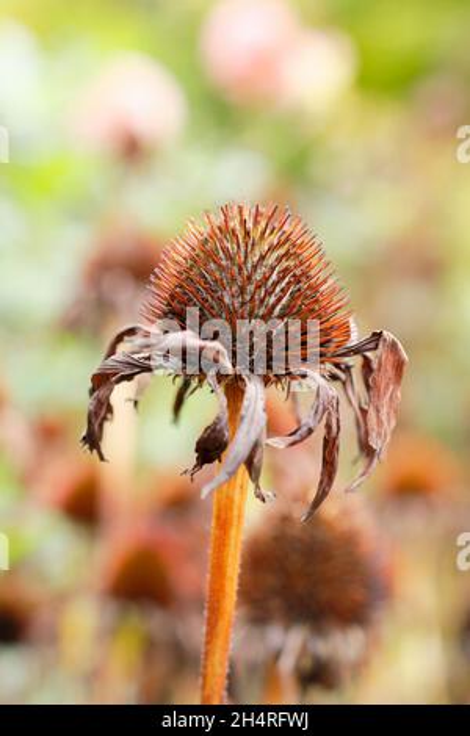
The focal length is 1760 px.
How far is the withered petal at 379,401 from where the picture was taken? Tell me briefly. It's roughly 0.282 m from the lens.
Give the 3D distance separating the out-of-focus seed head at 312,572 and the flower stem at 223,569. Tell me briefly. Best guess: 0.089 m.
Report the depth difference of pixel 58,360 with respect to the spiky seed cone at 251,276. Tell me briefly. 0.236 m more distance.
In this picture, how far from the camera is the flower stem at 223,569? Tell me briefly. The camera is 0.278 m from the flower stem at 223,569.
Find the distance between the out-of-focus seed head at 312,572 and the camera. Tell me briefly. Its depth is about 0.365 m.
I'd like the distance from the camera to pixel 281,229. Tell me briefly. The camera is 0.301 m from pixel 281,229.
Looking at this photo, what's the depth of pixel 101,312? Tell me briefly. Its depth is about 0.489 m.
